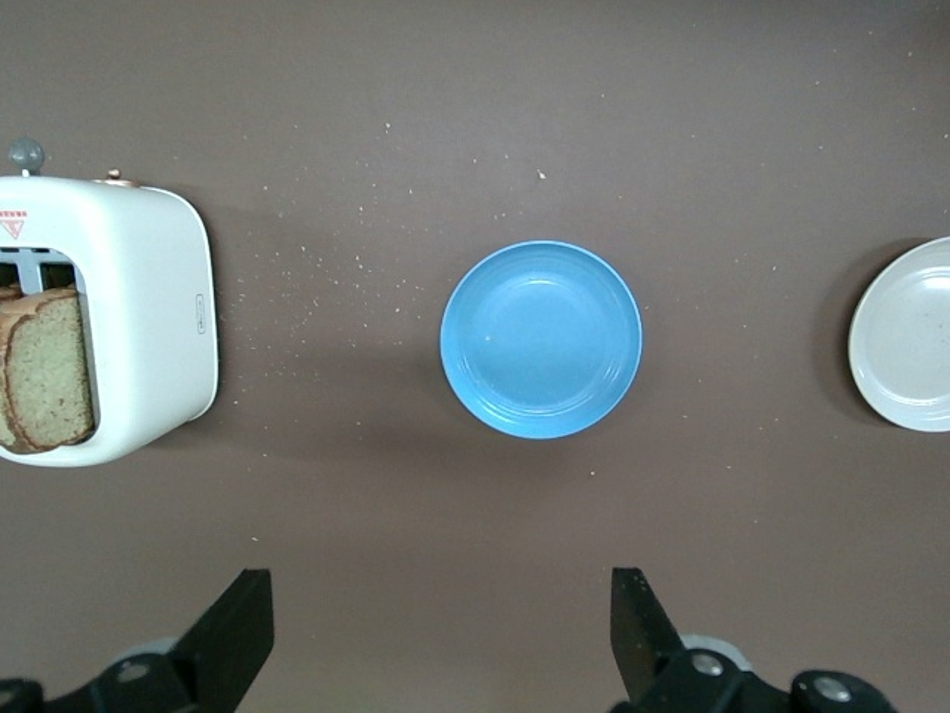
Q: Suppose the lens faces south horizontally: is the toaster more to the east or west of the image centre?
A: East
Q: Turn this picture through a half turn: is the toaster then on the left or right of it?
A: Right
